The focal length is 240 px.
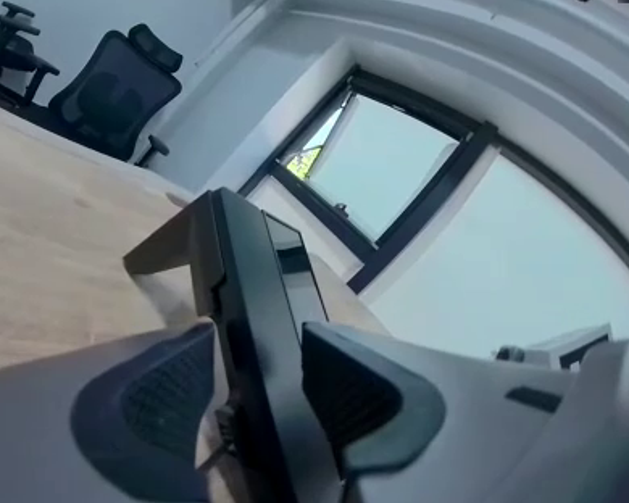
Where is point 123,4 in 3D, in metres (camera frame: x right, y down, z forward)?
(-1.189, -1.626, 0.775)

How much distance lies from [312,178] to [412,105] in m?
0.781

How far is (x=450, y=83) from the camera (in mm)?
964

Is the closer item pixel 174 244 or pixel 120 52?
pixel 174 244

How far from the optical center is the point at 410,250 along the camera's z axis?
1.167 meters

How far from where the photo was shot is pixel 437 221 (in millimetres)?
1138

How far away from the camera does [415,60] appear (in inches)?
38.46

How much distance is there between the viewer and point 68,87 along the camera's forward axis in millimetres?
580

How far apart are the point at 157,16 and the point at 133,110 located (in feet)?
3.314

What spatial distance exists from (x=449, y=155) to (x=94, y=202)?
1.329 meters

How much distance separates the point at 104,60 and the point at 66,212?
128.5 centimetres

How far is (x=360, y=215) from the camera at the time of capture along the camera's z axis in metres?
1.475

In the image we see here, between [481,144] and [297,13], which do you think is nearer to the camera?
[481,144]

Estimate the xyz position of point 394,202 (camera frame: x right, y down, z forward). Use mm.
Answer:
(460, -269, 1383)

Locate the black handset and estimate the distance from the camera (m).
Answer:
[245, 279], 0.107 m

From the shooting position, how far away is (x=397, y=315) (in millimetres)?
1157

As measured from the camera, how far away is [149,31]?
30.05 inches

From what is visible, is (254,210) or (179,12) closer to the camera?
(254,210)
